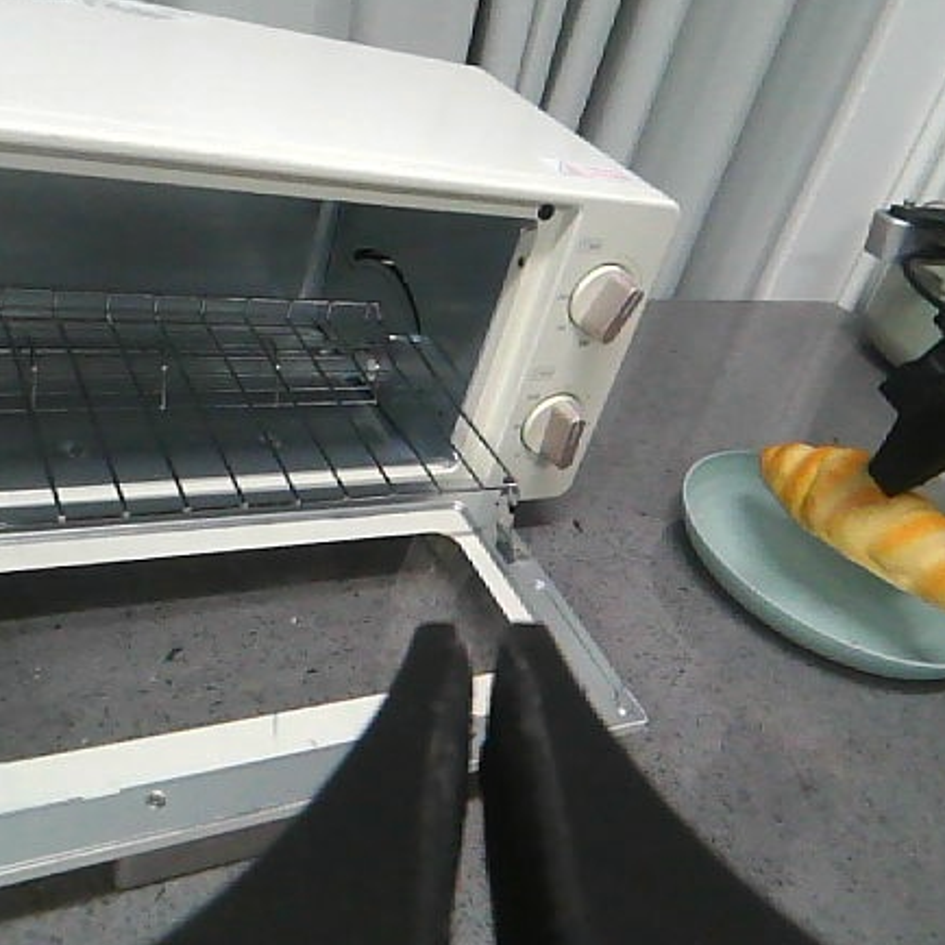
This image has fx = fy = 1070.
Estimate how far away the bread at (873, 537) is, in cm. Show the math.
Physical size ≈ 4.6 cm
Opposite edges: (856, 563), (903, 495)
Size in the image = √((903 − 856)² + (563 − 495)²) = 83 px
Depth = focal length × physical size / size in the image = 1070 × 4.6 / 83 = 59.3 cm
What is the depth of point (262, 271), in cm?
64.9
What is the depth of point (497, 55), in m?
0.803
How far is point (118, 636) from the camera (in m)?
0.446
